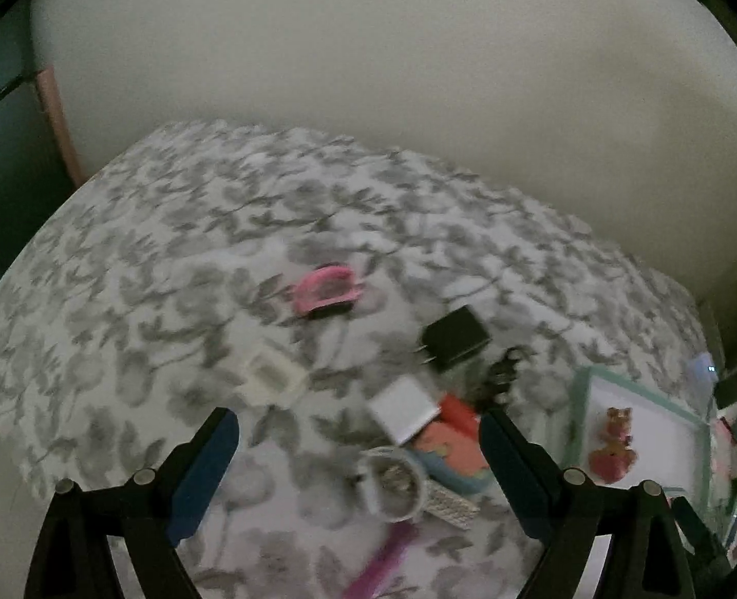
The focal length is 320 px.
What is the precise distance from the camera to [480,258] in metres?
0.36

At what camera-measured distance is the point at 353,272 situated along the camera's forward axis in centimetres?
31.8

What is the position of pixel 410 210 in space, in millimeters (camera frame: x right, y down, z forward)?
(55, -117, 402)

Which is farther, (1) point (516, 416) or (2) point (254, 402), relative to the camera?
(1) point (516, 416)

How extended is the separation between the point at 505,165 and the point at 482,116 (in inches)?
3.72

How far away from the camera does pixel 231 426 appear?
0.327ft

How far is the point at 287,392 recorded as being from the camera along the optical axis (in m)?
0.23

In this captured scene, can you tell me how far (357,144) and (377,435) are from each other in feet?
1.51

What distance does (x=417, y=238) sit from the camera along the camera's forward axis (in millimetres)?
359

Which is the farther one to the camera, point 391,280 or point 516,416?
point 391,280

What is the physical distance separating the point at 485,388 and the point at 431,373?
0.05 m

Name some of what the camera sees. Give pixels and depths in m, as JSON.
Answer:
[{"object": "pink clip", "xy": [326, 295], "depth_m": 0.311}, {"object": "black charger", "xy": [455, 337], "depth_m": 0.265}, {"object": "purple stick", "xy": [379, 568], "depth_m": 0.167}, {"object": "floral bedspread", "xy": [162, 238], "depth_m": 0.344}, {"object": "orange-and-coral toy", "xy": [453, 435], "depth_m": 0.222}, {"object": "round metal watch", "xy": [393, 485], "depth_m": 0.201}]

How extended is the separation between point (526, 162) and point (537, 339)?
1.093ft

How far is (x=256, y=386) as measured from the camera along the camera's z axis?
0.23 m

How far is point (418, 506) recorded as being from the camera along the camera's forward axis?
0.19 metres

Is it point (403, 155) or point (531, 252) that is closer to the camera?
point (531, 252)

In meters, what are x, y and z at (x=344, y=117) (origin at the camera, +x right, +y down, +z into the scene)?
(-0.041, -0.338, 0.514)

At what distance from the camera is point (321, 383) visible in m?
0.26
